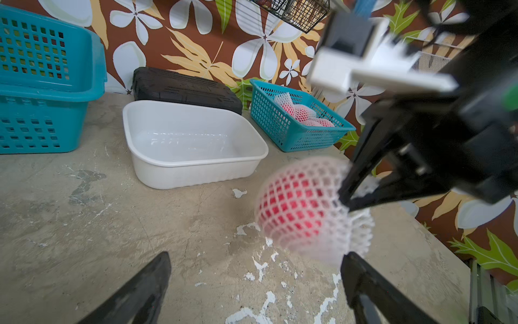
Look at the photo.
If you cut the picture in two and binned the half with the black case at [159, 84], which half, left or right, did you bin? Left.
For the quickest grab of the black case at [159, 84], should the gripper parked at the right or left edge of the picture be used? Left.
